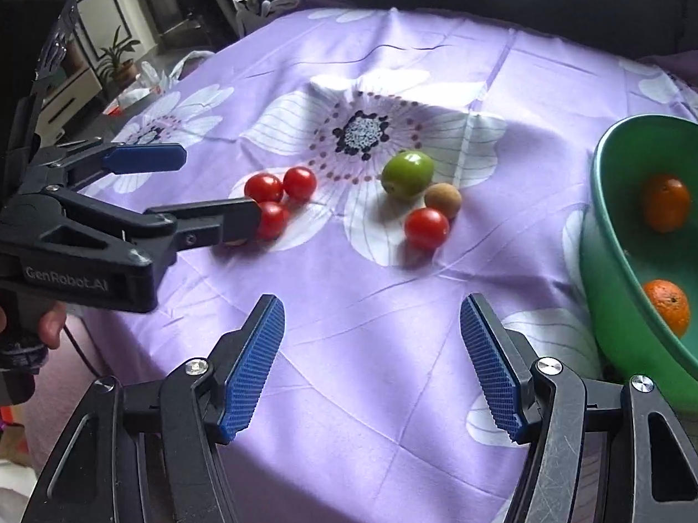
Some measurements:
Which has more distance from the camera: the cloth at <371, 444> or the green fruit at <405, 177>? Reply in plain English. It would be the green fruit.
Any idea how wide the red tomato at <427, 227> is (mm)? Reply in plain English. About 28 millimetres.
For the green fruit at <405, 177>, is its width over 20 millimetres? yep
